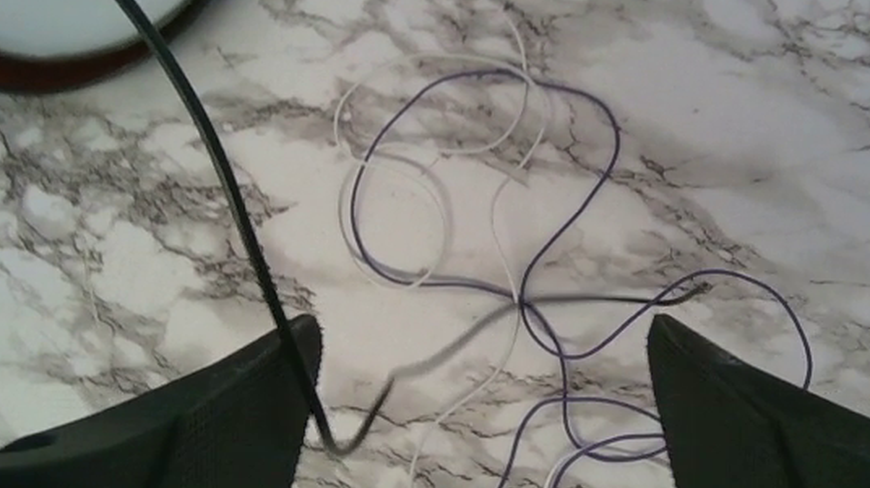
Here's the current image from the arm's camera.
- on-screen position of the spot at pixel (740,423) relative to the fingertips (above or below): below
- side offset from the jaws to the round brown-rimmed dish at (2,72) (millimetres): 257 left
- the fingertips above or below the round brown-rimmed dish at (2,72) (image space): below
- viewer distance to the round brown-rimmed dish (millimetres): 336
